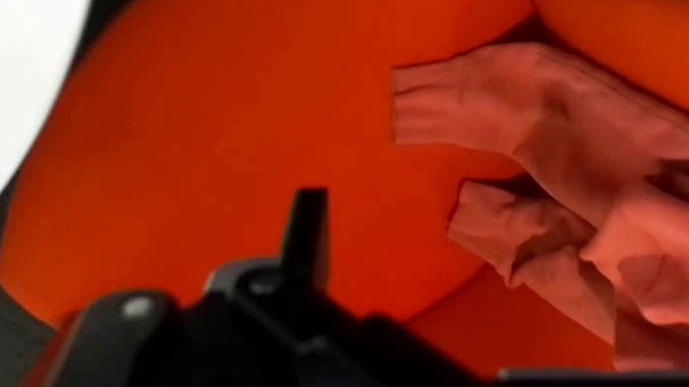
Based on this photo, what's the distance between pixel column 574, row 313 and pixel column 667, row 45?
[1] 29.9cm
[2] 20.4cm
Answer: [1]
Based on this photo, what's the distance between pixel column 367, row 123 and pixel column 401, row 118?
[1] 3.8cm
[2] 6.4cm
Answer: [1]
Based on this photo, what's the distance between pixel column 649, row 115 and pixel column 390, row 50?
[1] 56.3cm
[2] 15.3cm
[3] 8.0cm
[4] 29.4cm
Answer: [4]
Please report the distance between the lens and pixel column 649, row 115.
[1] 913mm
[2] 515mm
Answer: [2]
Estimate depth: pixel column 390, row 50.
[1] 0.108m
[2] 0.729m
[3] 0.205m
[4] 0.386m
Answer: [2]
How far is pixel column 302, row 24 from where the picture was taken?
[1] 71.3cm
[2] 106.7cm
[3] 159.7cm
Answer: [1]
